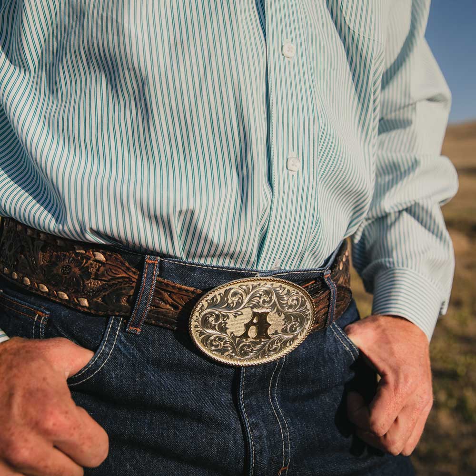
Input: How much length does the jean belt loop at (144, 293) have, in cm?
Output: I'd put the jean belt loop at (144, 293) at 6.1 cm.
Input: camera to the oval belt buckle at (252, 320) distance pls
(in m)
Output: Looks like 0.545 m.
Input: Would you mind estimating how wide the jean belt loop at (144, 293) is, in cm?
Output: Best guess: 1.0 cm.
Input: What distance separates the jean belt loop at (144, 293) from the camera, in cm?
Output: Somewhere near 52.8 cm.
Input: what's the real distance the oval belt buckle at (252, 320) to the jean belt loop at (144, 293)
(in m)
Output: Roughly 0.087 m in a straight line.
